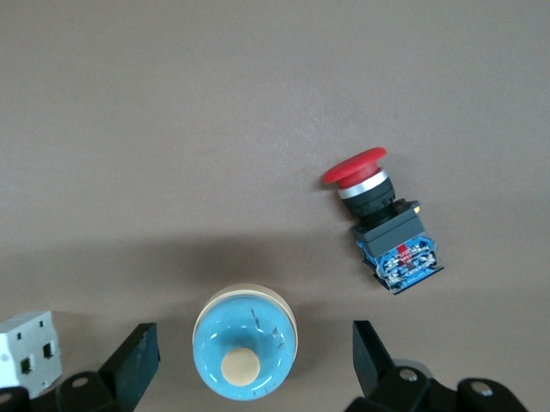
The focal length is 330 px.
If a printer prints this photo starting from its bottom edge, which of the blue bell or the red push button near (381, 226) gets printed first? The blue bell
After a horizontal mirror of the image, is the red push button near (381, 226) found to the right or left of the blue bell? Left
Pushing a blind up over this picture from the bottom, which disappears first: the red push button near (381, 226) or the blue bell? The blue bell
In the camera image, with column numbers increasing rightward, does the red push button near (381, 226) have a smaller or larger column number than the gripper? Larger
